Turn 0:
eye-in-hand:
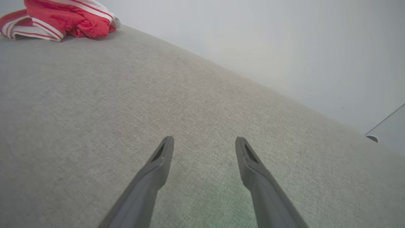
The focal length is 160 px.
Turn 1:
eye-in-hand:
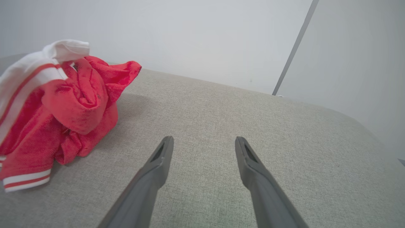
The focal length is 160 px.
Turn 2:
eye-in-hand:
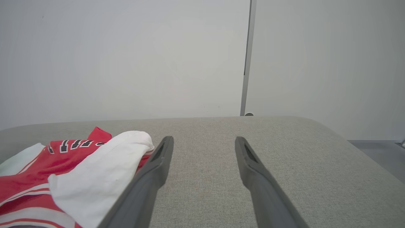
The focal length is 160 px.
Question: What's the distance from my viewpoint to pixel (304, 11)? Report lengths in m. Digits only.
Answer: 0.539

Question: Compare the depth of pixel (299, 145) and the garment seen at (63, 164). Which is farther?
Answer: pixel (299, 145)

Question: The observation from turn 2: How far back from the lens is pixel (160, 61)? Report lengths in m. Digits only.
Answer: 0.612

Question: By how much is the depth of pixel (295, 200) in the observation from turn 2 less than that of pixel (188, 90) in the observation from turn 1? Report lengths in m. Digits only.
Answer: 0.129

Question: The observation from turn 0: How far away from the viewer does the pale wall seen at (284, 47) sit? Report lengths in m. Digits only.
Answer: 0.449

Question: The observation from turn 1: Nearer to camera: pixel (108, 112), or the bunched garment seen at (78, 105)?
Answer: bunched garment seen at (78, 105)

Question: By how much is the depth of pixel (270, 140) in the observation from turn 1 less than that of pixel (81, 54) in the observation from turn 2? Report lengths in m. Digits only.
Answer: 0.350

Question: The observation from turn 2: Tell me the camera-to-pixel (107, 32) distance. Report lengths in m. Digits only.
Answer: 0.564

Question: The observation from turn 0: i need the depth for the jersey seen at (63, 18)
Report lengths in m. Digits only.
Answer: 0.284

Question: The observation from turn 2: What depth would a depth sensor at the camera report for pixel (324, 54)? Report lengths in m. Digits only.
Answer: 0.603

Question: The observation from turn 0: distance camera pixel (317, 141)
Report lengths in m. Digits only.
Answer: 0.217

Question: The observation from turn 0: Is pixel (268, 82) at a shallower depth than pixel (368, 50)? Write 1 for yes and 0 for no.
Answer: 0

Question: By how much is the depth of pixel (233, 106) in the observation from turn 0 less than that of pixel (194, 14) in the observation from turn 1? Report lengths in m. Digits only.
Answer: 0.299

